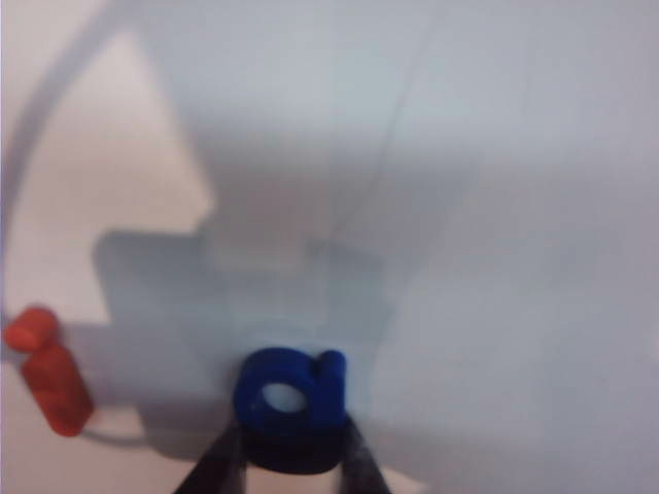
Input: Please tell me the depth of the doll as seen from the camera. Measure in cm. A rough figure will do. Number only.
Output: Not in view
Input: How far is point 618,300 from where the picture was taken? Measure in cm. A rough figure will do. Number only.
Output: 9
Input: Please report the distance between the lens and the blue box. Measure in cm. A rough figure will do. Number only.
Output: No blue box in this image
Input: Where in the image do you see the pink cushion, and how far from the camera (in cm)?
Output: Not in this picture
